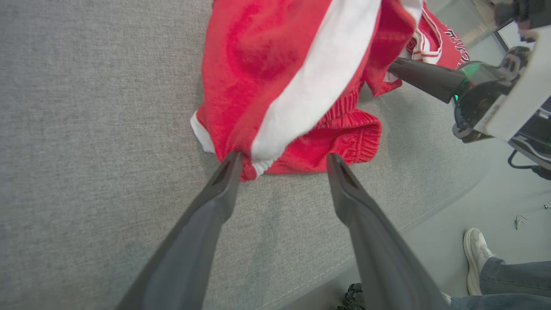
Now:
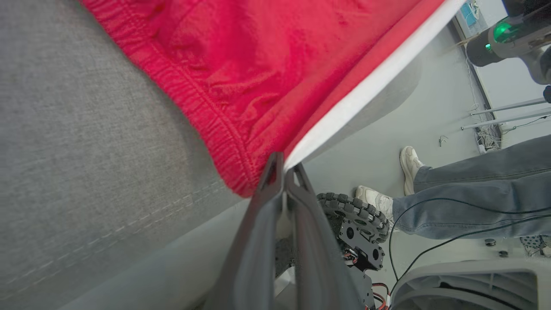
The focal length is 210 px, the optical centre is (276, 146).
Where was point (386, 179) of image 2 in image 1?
[445, 269]
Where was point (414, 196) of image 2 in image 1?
[480, 300]
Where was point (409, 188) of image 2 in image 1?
[474, 283]
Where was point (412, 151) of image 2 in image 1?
[479, 236]
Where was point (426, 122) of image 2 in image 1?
[497, 198]
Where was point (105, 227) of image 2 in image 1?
out of view
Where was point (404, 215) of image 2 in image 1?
out of view
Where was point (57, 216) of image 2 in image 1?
out of view
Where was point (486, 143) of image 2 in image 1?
out of view
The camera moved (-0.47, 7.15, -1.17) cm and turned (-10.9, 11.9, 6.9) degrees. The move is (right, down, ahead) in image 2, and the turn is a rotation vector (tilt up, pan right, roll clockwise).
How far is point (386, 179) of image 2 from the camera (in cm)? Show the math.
Same point in image 1: (445, 269)
Lens distortion: too large to triangulate
Depth by eye ≈ 82.6 cm
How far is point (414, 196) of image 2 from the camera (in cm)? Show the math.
Same point in image 1: (480, 300)
Lens distortion: too large to triangulate
Depth by eye ≈ 67.9 cm
